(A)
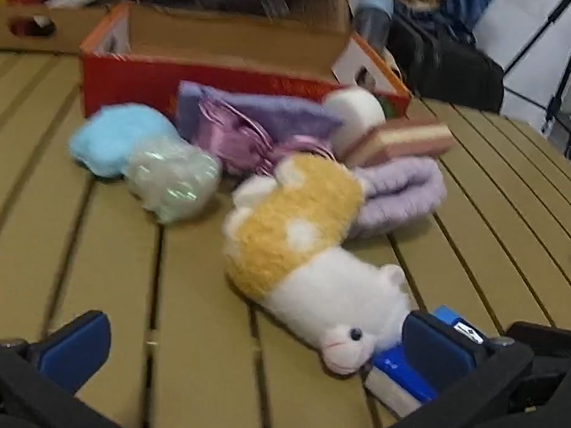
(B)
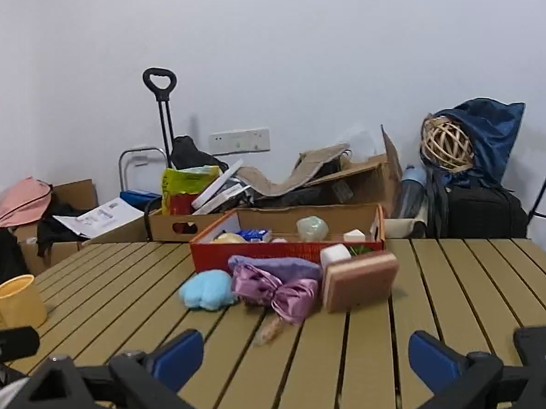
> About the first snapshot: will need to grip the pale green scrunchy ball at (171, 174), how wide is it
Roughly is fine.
I'd put it at 60 mm.
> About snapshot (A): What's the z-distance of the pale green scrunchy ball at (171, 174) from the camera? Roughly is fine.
About 292 mm.
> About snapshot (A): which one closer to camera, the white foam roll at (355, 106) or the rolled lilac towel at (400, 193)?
The rolled lilac towel sits closer.
